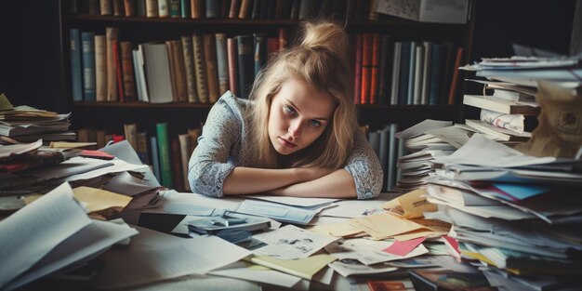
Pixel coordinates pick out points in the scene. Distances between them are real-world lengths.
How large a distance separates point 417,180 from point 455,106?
3.99 ft

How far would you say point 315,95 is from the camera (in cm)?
137

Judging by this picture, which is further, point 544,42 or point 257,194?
point 544,42

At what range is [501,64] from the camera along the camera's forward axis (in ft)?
2.78

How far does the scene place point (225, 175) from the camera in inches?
49.9

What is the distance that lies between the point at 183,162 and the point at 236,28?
754 mm

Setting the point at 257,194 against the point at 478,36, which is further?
the point at 478,36

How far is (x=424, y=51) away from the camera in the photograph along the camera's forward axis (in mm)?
2281

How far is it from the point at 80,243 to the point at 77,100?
1.76 meters

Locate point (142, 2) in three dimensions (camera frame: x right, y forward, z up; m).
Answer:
(-0.70, 2.23, 0.67)

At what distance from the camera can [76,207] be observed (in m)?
0.74

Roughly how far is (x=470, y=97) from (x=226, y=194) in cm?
67

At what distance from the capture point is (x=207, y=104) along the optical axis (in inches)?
92.1

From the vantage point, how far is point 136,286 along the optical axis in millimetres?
702

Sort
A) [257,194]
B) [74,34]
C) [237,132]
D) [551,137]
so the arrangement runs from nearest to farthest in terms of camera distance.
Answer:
[551,137] < [257,194] < [237,132] < [74,34]

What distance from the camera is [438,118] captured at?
2.61 m

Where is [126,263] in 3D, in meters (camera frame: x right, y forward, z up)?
(-0.26, 0.77, -0.19)

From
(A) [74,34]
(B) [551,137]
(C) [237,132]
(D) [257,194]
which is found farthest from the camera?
(A) [74,34]

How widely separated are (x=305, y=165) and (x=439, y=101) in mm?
1158

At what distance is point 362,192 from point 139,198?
1.91ft

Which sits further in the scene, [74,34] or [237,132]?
[74,34]

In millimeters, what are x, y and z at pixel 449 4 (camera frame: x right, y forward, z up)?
(752, 2256, 670)

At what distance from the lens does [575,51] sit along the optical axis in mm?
2295
